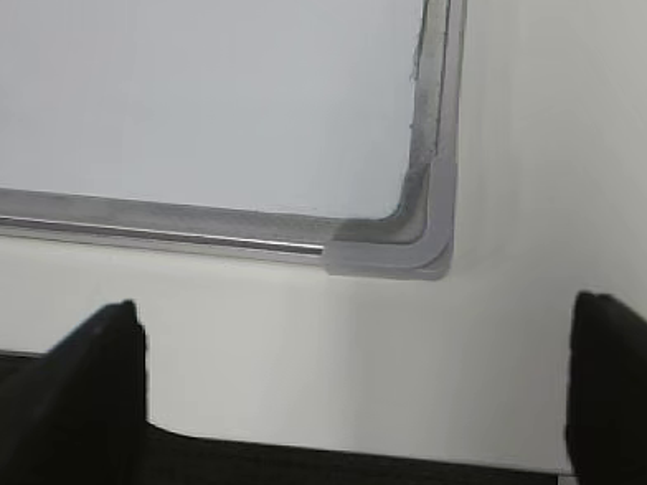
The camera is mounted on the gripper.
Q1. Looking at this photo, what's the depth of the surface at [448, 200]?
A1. 12.5 in

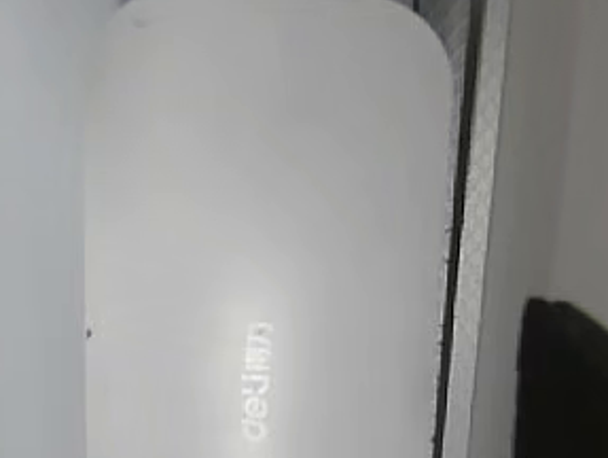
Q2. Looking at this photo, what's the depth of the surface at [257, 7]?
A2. 6.8 in

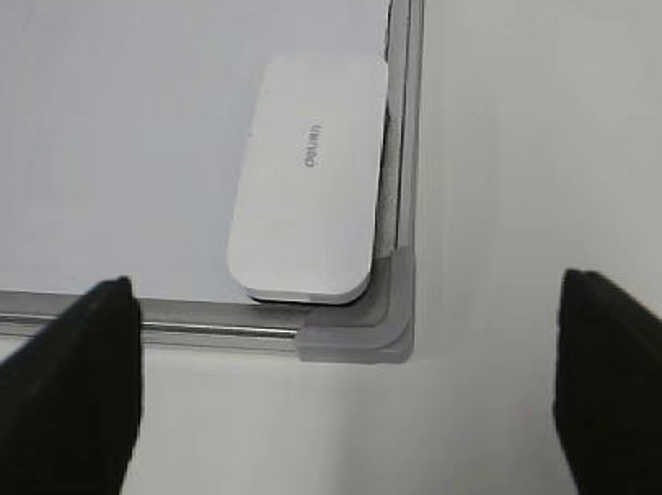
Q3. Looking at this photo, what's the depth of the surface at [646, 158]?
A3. 15.1 in

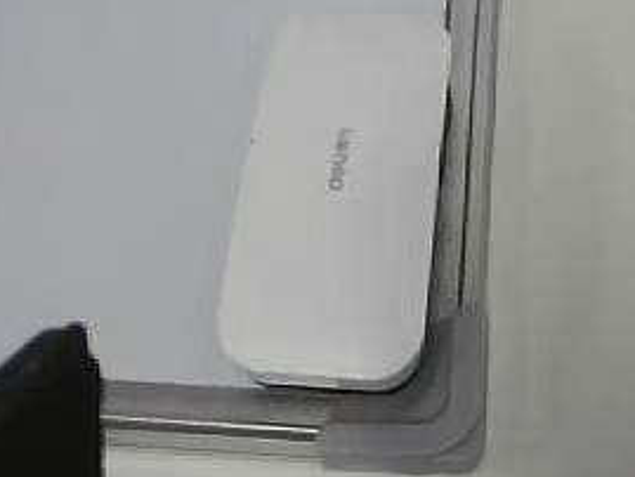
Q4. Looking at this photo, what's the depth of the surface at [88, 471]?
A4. 4.7 in

